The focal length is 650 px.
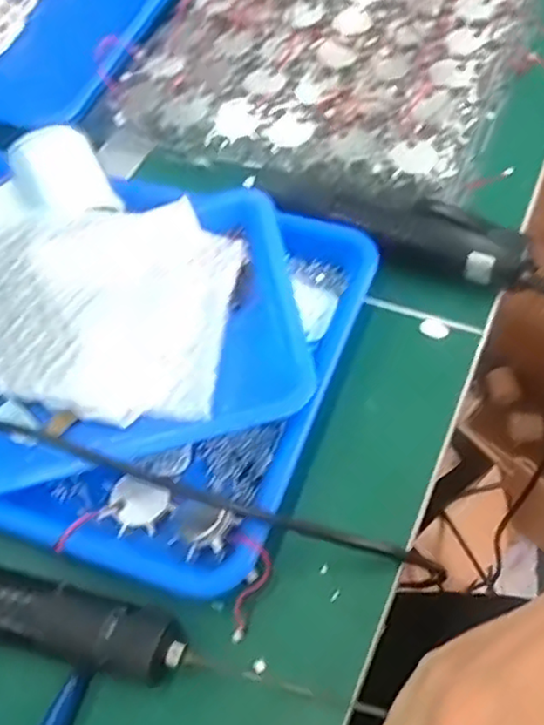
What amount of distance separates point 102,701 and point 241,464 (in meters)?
0.142

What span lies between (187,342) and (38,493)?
12.2cm

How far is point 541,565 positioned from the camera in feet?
3.274

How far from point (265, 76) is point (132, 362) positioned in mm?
281

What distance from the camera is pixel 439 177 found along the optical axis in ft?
1.517

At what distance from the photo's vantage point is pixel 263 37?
1.853 ft

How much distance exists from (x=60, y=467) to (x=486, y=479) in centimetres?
52.9

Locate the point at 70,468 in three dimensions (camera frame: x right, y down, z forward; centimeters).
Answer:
(-11.6, 6.3, 39.4)

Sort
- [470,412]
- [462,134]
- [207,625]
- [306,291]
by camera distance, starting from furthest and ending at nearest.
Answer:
[470,412] → [462,134] → [306,291] → [207,625]

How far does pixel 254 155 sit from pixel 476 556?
507mm

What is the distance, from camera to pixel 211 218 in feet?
1.489

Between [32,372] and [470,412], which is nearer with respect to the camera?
[32,372]

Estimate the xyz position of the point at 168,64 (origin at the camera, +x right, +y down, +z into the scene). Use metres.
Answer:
(-0.080, -0.238, 0.558)

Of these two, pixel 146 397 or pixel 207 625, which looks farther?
pixel 146 397

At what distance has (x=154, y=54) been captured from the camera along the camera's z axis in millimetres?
570

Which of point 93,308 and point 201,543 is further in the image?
point 93,308

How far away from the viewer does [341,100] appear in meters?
0.507

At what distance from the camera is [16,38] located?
64.4 cm

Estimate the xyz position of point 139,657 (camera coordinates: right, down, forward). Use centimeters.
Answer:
(-6.3, 14.4, 31.6)

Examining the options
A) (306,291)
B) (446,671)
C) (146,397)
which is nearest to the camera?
(446,671)

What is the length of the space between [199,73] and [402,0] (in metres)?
0.181

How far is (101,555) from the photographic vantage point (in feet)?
1.152

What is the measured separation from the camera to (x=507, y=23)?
0.539 meters
